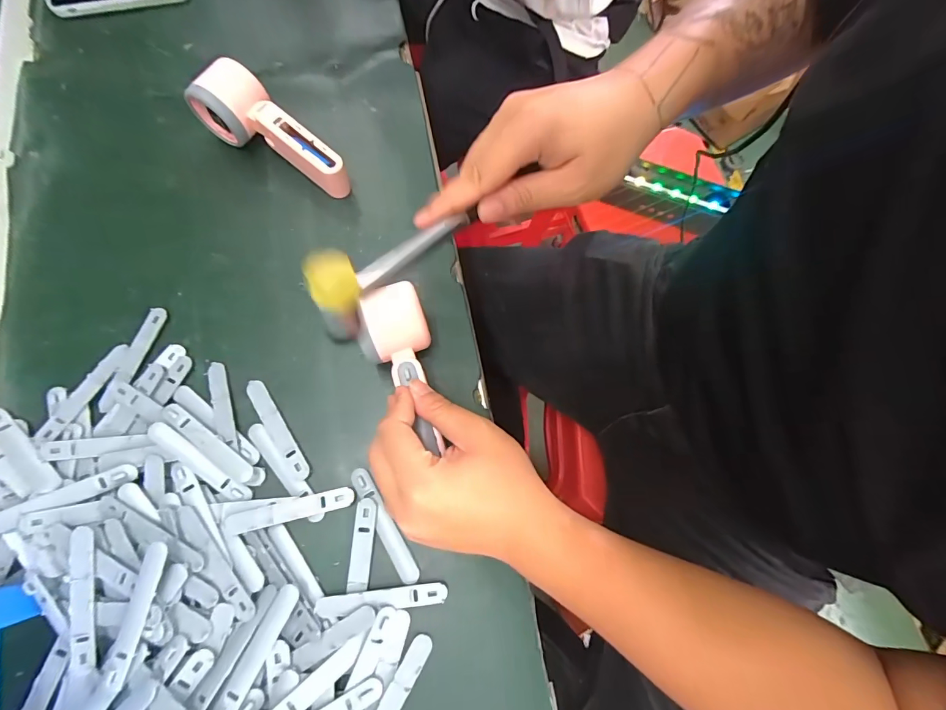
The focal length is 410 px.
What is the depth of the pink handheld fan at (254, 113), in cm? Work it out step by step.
Endpoints: (206, 67), (344, 198)
Physical size ≈ 17.9 cm
Apparent size = √((344 − 206)² + (198 − 67)²) = 190 px
Depth = focal length × physical size ÷ apparent size = 410 × 17.9 ÷ 190 = 38.6 cm
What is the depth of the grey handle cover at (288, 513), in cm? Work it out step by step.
Endpoints: (222, 526), (354, 494)
Physical size ≈ 10.5 cm
Apparent size = √((354 − 222)² + (526 − 494)²) = 136 px
Depth = focal length × physical size ÷ apparent size = 410 × 10.5 ÷ 136 = 31.7 cm
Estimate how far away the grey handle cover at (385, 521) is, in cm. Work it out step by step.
Endpoints: (355, 469), (414, 583)
Physical size ≈ 10.0 cm
Apparent size = √((414 − 355)² + (583 − 469)²) = 128 px
Depth = focal length × physical size ÷ apparent size = 410 × 10.0 ÷ 128 = 32.0 cm
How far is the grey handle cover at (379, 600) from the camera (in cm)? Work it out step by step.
Endpoints: (314, 609), (448, 591)
Physical size ≈ 10.0 cm
Apparent size = √((448 − 314)² + (609 − 591)²) = 135 px
Depth = focal length × physical size ÷ apparent size = 410 × 10.0 ÷ 135 = 30.4 cm
